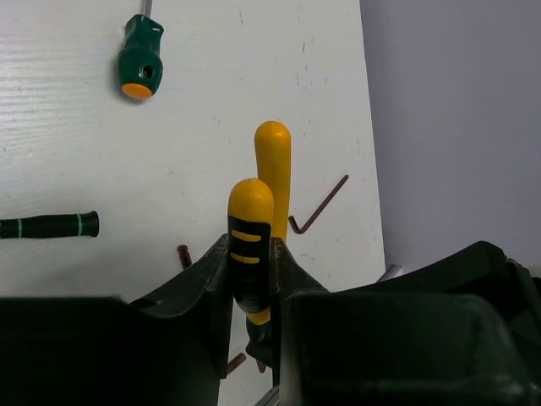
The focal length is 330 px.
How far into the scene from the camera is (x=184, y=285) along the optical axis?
0.088 metres

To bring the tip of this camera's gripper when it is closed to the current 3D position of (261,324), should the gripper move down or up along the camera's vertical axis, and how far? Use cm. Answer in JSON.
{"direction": "down", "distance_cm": 4.0}

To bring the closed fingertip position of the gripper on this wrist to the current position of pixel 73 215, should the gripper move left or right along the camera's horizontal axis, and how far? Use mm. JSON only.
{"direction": "left", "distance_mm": 132}

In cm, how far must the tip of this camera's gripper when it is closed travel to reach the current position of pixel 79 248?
17.1

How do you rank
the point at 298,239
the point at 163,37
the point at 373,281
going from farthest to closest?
the point at 373,281 > the point at 298,239 > the point at 163,37

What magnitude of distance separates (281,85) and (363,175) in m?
0.237

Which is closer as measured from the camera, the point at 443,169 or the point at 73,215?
the point at 73,215

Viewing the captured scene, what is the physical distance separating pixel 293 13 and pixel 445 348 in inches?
17.86

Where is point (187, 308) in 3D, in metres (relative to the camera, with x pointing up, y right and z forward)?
(-0.021, -0.016, 0.069)

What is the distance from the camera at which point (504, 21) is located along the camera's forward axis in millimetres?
443

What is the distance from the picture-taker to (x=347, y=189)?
0.523m

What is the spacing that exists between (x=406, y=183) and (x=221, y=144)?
0.409 meters

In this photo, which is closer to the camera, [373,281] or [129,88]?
[129,88]

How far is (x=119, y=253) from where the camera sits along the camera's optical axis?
27.4 cm

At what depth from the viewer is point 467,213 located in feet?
1.838

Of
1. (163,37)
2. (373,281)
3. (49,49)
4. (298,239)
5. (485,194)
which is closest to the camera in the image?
(49,49)

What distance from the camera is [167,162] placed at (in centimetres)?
30.0

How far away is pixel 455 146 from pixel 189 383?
587 mm

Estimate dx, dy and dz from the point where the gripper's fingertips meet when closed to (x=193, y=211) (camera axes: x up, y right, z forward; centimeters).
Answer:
(1.2, -6.4, 17.3)

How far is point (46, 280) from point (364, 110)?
49.6 centimetres

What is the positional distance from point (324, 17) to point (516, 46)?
262mm

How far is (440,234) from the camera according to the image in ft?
1.982

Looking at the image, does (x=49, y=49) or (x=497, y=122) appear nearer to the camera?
(x=49, y=49)

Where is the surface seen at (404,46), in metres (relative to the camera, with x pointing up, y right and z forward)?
(0.258, 0.227, 0.532)

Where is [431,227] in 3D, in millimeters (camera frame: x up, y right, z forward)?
(-39, 309, 610)

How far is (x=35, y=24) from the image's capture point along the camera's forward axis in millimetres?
222

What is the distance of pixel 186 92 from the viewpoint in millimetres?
308
